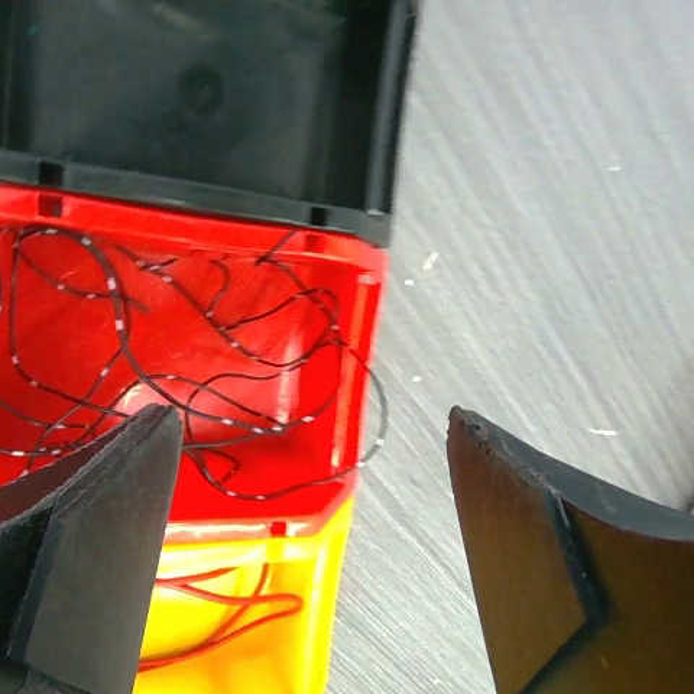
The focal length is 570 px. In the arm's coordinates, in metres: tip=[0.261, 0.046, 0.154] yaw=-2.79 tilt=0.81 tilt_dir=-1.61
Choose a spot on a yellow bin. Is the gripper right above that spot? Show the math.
Yellow bin: at (281, 657)
Spot straight below the gripper: (208, 348)
Gap right in the picture ≈ 0.028 m
Gap up in the picture ≈ -0.159 m
Picture right, in the arm's axes = (cos(yaw), sin(yaw)) = (cos(-2.79), sin(-2.79)) = (-0.939, -0.344)
Picture up, in the arm's axes = (-sin(yaw), cos(yaw)) = (0.344, -0.939)
Move = gap right × picture right + gap up × picture up = 0.028 × (-0.939, -0.344) + (-0.159) × (0.344, -0.939) = (-0.081, 0.140) m
Goal = tip + move = (0.261, 0.046) + (-0.081, 0.140) = (0.180, 0.186) m
Distance to move = √((-0.081)² + 0.140²) = 0.162 m
Lined up (within 0.02 m)? 0.162 ≥ 0.02, so no
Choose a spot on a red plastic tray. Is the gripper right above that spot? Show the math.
Red plastic tray: at (61, 336)
Spot straight below the gripper: (208, 348)
Gap right in the picture ≈ -0.065 m
Gap up in the picture ≈ 0.009 m
Picture right, in the arm's axes = (cos(yaw), sin(yaw)) = (cos(-2.79), sin(-2.79)) = (-0.939, -0.344)
Picture up, in the arm's axes = (-sin(yaw), cos(yaw)) = (0.344, -0.939)
Move = gap right × picture right + gap up × picture up = -0.065 × (-0.939, -0.344) + 0.009 × (0.344, -0.939) = (0.064, 0.014) m
Goal = tip + move = (0.261, 0.046) + (0.064, 0.014) = (0.325, 0.060) m
Distance to move = √(0.064² + 0.014²) = 0.066 m
Lined up (within 0.02 m)? 0.066 ≥ 0.02, so no
